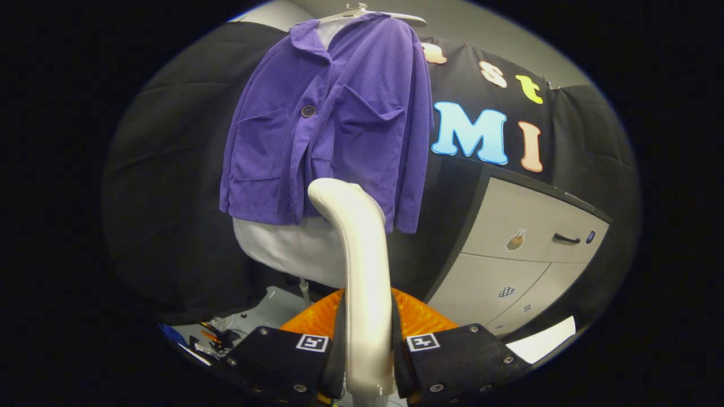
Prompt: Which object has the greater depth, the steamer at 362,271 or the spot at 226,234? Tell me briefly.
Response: That would be the spot at 226,234.

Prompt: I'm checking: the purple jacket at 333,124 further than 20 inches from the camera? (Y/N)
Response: N.

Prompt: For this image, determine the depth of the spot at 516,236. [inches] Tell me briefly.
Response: It's 9 inches away.

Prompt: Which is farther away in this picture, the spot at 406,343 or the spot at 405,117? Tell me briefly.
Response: The spot at 405,117 is further away.

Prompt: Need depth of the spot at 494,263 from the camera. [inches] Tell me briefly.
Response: Depth: 10 inches.

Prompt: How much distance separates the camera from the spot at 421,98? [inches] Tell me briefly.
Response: Estimated at 9 inches.

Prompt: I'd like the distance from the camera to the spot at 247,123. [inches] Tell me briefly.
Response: Looks like 10 inches.

